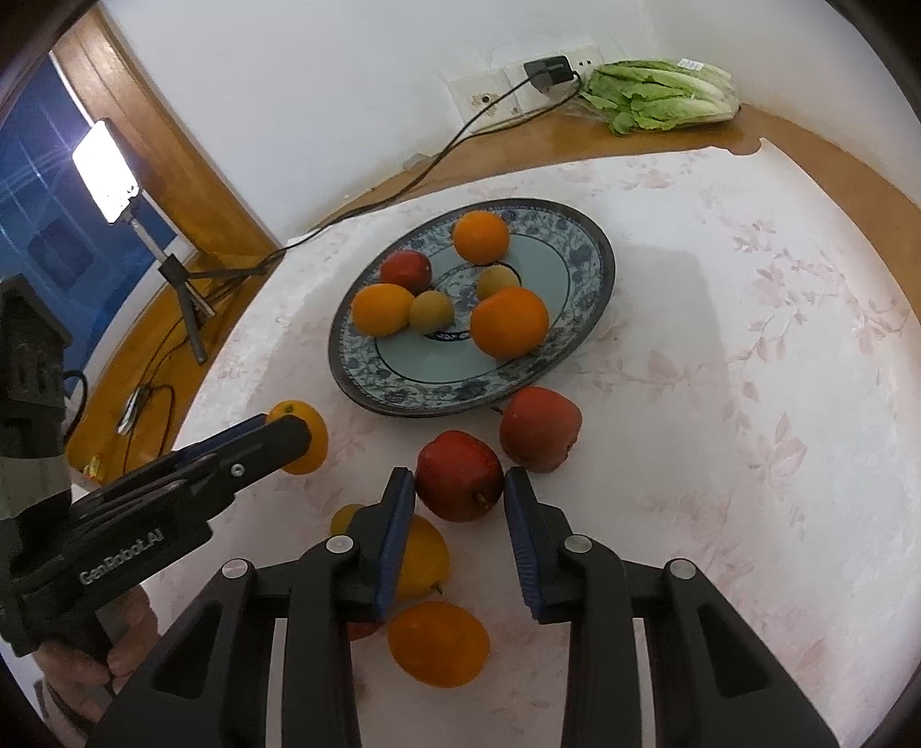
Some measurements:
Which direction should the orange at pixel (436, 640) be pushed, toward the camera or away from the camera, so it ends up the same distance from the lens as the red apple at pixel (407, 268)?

away from the camera

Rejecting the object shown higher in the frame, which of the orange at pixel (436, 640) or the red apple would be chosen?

the orange

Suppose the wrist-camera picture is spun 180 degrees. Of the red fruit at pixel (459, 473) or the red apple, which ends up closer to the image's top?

the red fruit

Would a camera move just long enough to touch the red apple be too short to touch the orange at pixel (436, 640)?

no

